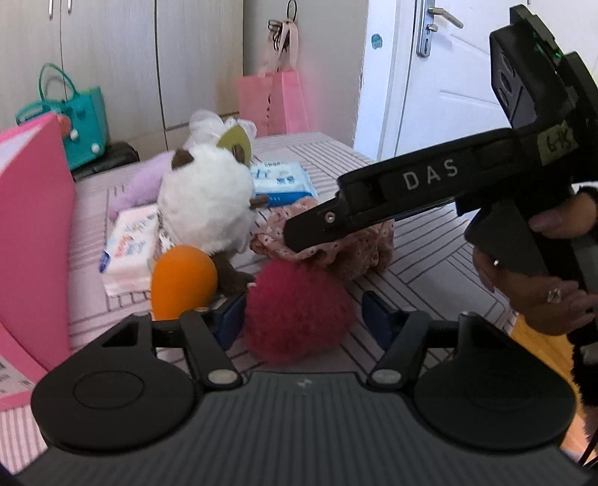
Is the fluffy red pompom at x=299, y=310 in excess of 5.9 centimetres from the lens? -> Yes
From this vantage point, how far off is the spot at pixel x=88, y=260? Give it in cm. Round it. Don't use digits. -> Nineteen centimetres
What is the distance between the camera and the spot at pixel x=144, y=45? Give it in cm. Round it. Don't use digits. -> Sixty-nine centimetres
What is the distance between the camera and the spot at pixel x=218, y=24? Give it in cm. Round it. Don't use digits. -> Eighty-one centimetres
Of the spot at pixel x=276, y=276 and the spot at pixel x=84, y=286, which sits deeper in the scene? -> The spot at pixel x=84, y=286
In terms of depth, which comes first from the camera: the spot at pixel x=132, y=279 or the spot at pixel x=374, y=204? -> The spot at pixel x=374, y=204
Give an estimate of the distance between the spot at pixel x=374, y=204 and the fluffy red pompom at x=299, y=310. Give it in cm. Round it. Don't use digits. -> Six centimetres
